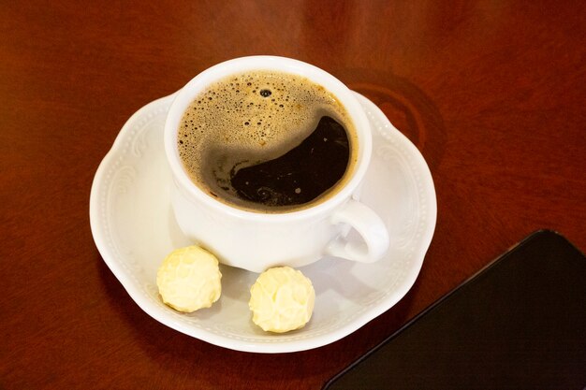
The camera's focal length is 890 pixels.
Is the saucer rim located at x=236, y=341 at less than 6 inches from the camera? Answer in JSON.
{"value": false}
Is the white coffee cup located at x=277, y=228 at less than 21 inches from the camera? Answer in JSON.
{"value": true}
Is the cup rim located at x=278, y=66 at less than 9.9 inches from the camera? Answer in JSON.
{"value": false}
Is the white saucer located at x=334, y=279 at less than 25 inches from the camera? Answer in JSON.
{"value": true}
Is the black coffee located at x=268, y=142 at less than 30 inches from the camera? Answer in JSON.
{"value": true}
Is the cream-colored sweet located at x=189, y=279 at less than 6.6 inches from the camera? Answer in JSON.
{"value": false}
